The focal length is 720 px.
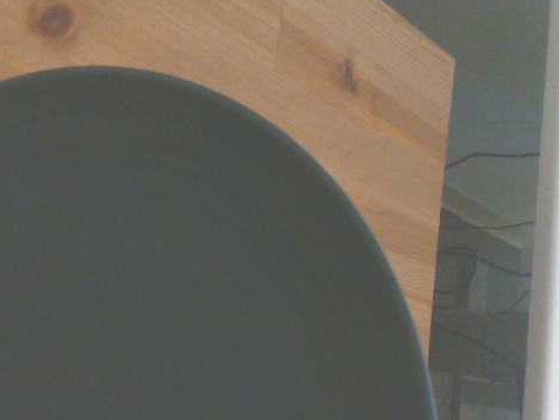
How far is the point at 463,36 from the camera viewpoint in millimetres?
1044

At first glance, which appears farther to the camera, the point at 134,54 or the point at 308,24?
the point at 308,24

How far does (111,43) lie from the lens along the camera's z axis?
12.74 inches

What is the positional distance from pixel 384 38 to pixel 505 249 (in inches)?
60.98

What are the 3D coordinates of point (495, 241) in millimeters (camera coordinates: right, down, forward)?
(558, 82, 1869)

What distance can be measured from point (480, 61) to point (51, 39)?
0.91 m

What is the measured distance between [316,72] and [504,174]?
1.16 meters

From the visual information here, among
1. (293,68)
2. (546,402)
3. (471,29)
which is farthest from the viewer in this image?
(471,29)

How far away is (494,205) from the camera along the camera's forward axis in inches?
65.55

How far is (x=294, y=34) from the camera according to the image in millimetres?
415

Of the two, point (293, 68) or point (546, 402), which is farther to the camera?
point (546, 402)

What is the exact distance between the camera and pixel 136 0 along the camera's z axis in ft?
1.10

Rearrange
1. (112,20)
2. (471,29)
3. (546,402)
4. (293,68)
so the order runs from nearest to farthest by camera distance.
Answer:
(112,20) < (293,68) < (546,402) < (471,29)

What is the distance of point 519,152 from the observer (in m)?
1.37

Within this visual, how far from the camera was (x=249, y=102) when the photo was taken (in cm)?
38.4

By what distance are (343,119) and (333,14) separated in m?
0.06

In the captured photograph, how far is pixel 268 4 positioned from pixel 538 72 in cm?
81.4

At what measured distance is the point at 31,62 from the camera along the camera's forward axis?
0.29 m

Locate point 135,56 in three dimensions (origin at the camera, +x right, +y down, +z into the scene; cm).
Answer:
(-6.6, -7.1, 33.3)

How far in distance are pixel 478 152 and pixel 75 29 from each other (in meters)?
1.19

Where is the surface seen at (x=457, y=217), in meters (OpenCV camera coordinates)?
(0.430, 0.019, 1.749)

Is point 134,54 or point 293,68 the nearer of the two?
point 134,54

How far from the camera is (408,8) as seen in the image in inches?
39.54
